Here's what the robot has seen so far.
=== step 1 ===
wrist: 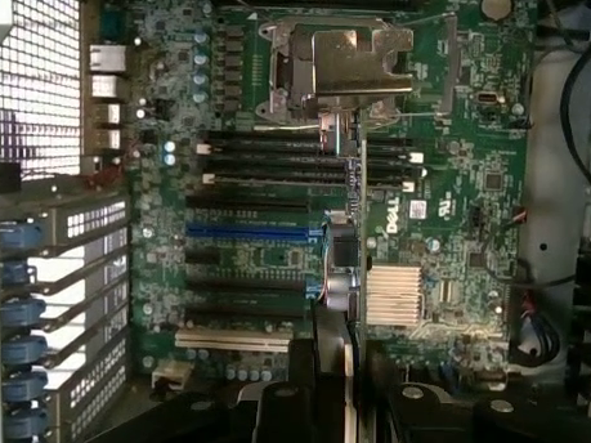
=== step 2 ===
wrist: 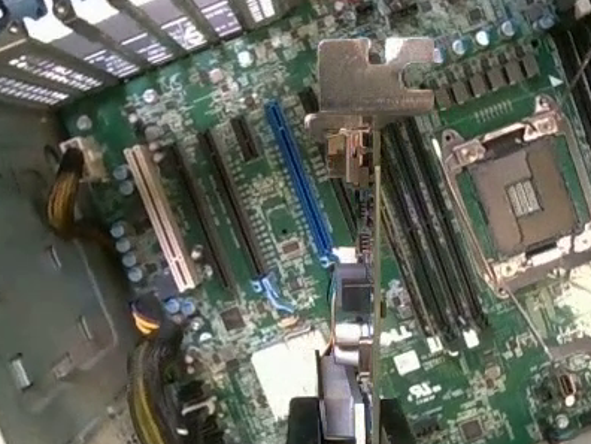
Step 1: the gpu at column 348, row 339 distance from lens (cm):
14
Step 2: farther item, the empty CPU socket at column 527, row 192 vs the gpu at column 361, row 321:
empty CPU socket
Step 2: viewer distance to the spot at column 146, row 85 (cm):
34
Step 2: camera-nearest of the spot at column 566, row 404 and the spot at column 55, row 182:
spot at column 55, row 182
